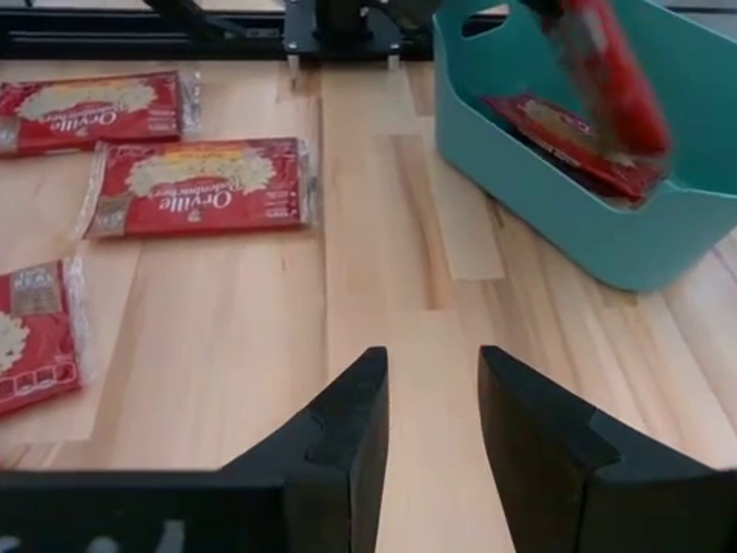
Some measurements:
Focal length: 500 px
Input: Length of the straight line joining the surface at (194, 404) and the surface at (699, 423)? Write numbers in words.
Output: Thirty-two centimetres
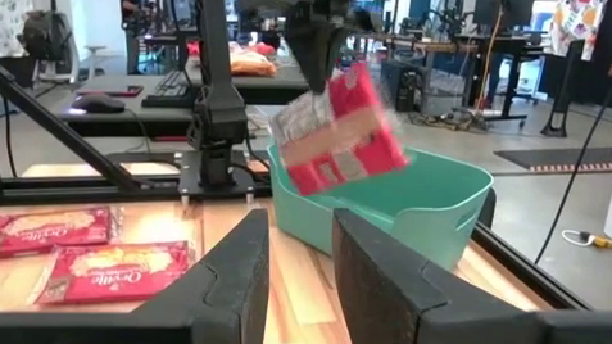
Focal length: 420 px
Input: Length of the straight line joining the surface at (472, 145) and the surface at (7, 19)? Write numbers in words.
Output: Four hundred forty-three centimetres
